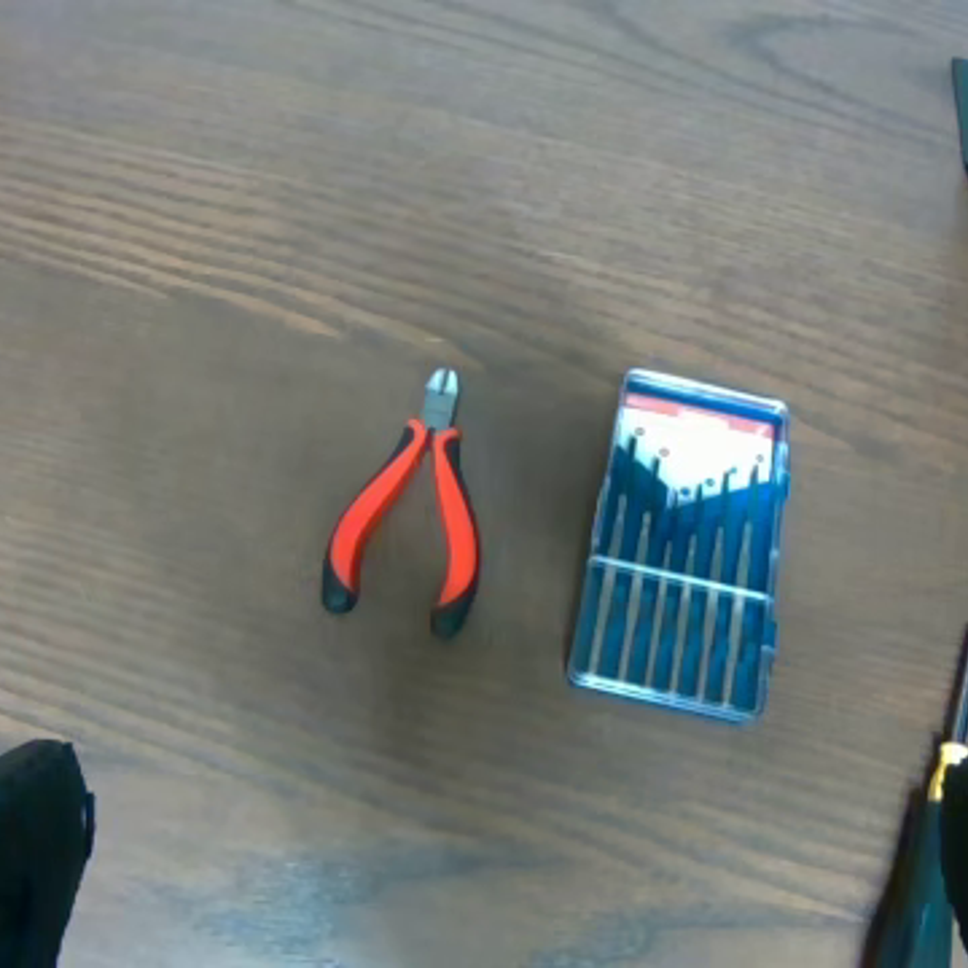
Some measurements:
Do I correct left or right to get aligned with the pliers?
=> left
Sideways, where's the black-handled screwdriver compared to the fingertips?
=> 13.3 cm to the right
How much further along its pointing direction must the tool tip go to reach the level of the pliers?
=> around 25.2 cm
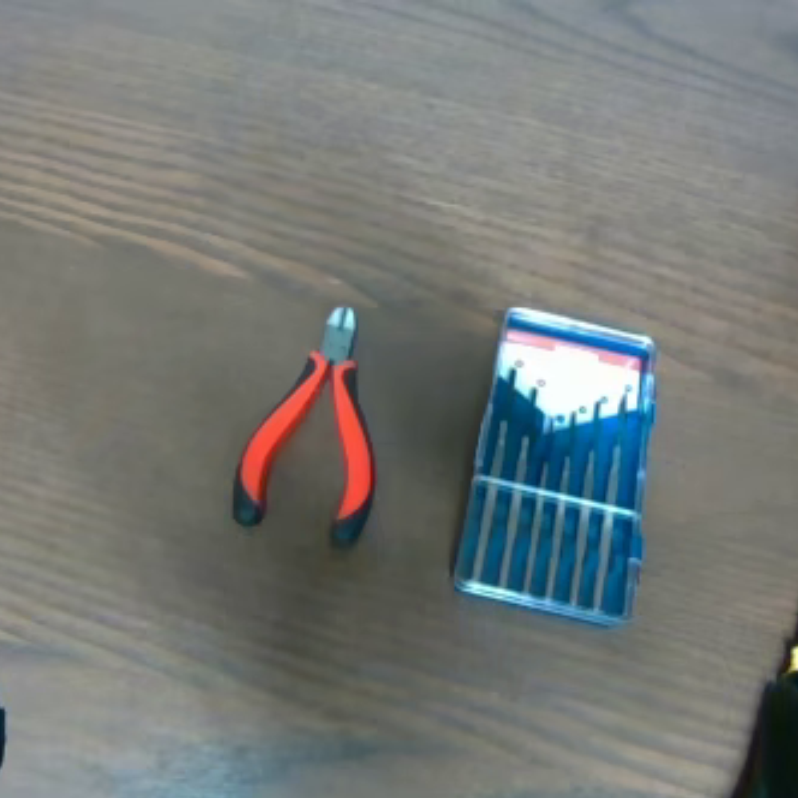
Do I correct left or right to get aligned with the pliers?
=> left
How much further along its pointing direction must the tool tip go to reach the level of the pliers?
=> around 25.4 cm
